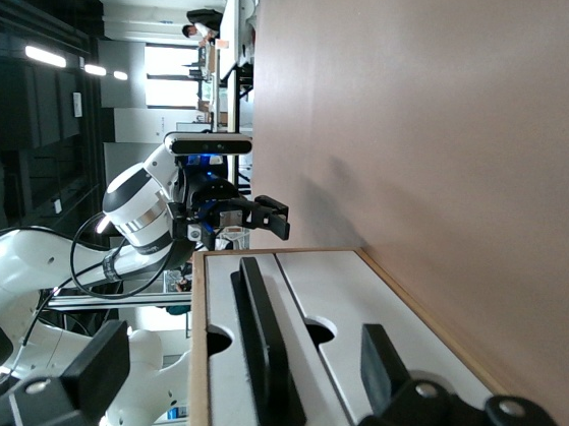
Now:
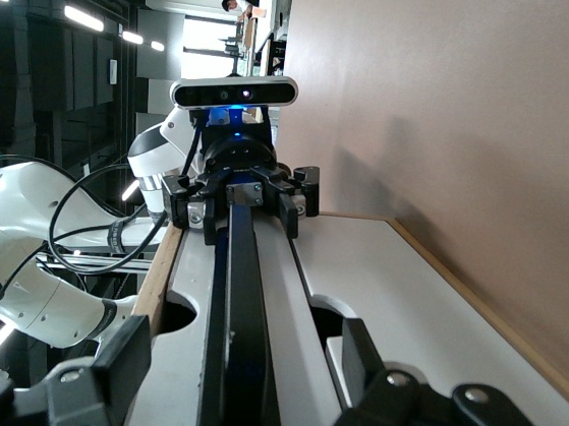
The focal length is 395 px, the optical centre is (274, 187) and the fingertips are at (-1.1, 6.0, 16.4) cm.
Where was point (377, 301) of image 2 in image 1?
[349, 316]
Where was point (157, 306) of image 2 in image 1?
[205, 336]
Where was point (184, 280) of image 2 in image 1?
[217, 316]
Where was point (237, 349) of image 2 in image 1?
[272, 354]
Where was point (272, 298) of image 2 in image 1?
[279, 321]
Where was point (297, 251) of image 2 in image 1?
[290, 283]
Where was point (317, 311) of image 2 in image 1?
[309, 326]
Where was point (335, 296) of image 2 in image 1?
[321, 315]
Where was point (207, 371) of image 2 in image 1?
[250, 372]
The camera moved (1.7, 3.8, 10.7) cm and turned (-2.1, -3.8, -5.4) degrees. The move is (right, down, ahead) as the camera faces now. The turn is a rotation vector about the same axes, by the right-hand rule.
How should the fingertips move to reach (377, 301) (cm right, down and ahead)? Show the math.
In image 1: (349, 316)
Lens distortion: small
Corrected for the turn = (349, 316) rotated by (2.1, 3.8, 5.4) degrees = (364, 310)
Parallax in x = 364 - 377 = -13 px
Pixels from centre = 364 - 274 = 90 px
Depth = (focal length × move right - pixels from centre × move ahead) / parallax = (395 × 1.7 - 90 × 10.7) / (-13) = (671.5 - 963) / (-13) = -291.5 / (-13) = 22.4 cm
Right of the camera = (x - centre x) × depth / focal length = (377 - 274) × 22.4 / 395 = 5.8 cm
Down from the camera = (y - centre y) × depth / focal length = (301 - 187) × 22.4 / 395 = 6.5 cm
Offset = (right, down, depth) - fingertips = (5.8, 6.5, 22.4) - (-1.1, 6.0, 16.4) = (6.9, 0.5, 6.0) cm
Is that point where the fingertips would close? no
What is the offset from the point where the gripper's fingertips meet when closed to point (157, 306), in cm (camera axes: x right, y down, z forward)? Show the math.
In image 1: (205, 336)
Lens distortion: small
Corrected for the turn = (205, 336) rotated by (2.1, 3.8, 5.4) degrees = (220, 313)
Parallax in x = 220 - 157 = 63 px
Pixels from centre = 220 - 274 = -54 px
Depth = (focal length × move right - pixels from centre × move ahead) / parallax = (395 × 1.7 - (-54) × 10.7) / 63 = (671.5 - (-577.8)) / 63 = 1249.3 / 63 = 19.8 cm
Right of the camera = (x - centre x) × depth / focal length = (157 - 274) × 19.8 / 395 = -5.9 cm
Down from the camera = (y - centre y) × depth / focal length = (306 - 187) × 19.8 / 395 = 6.0 cm
Offset = (right, down, depth) - fingertips = (-5.9, 6.0, 19.8) - (-1.1, 6.0, 16.4) = (-4.8, 0.0, 3.4) cm
Is that point where the fingertips would close? no
